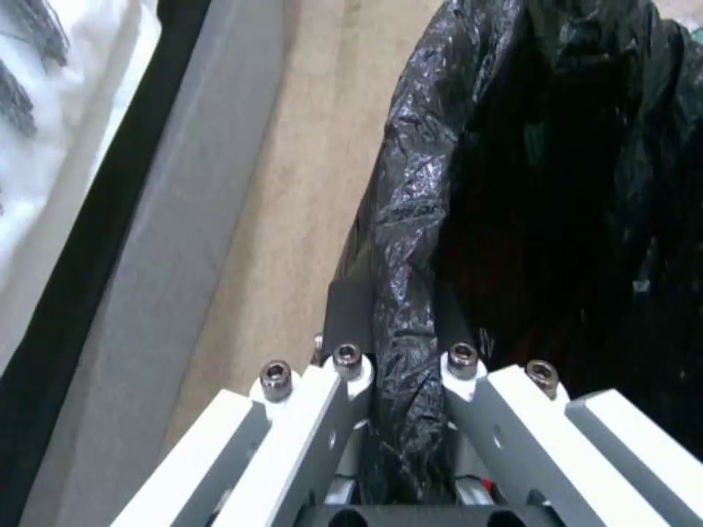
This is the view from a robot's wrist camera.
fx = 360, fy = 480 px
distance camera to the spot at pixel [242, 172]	0.625 meters
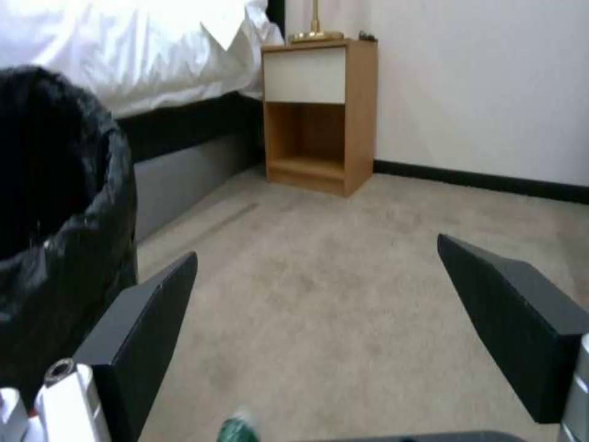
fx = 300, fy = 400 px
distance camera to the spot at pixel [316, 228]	0.995 meters
